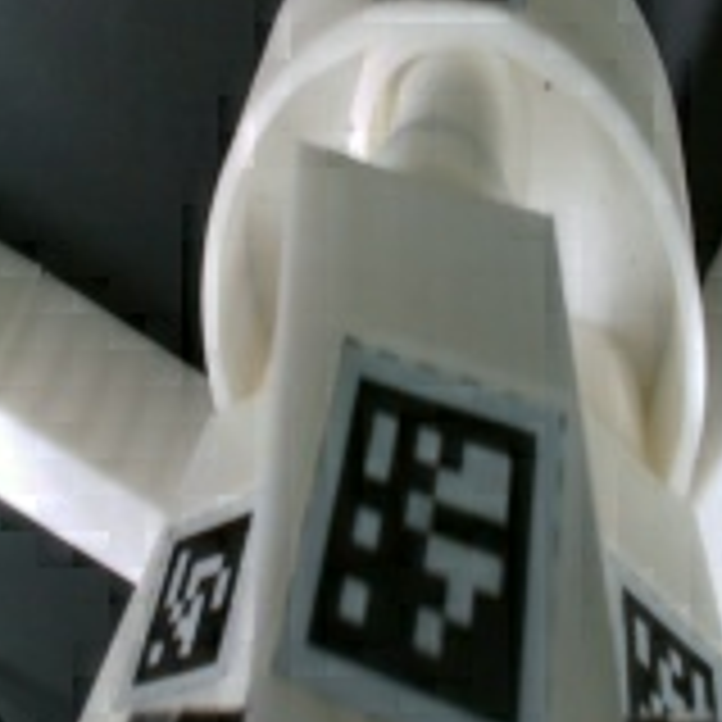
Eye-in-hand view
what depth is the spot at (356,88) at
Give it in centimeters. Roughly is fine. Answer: 15 cm
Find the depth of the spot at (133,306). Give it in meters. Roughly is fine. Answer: 0.20 m
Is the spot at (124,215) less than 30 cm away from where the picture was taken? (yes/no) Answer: yes
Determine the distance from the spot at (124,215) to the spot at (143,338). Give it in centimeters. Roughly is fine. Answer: 2 cm
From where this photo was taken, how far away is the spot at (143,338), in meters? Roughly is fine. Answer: 0.20 m
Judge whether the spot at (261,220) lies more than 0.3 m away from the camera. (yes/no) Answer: no
